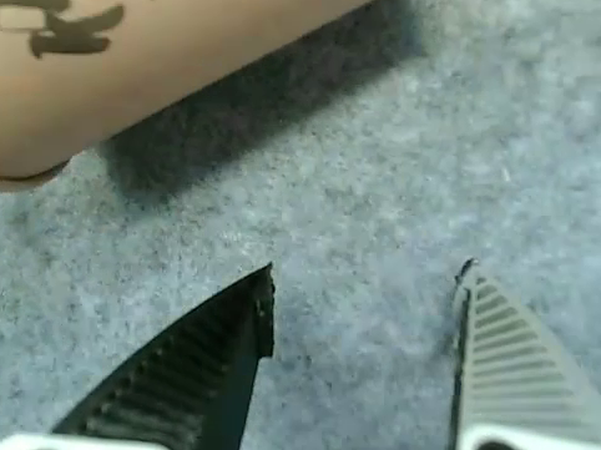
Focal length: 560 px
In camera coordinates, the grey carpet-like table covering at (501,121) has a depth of 11.6 cm.
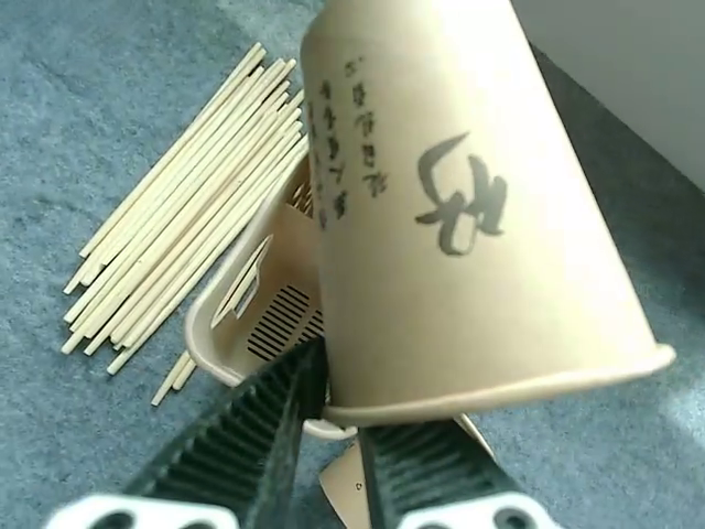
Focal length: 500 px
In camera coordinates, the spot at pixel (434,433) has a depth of 9.4 cm.
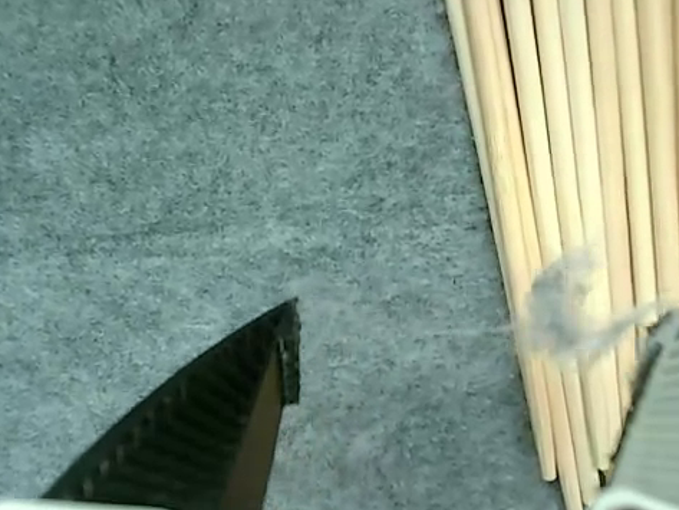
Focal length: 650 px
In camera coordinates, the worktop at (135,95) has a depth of 16.5 cm.
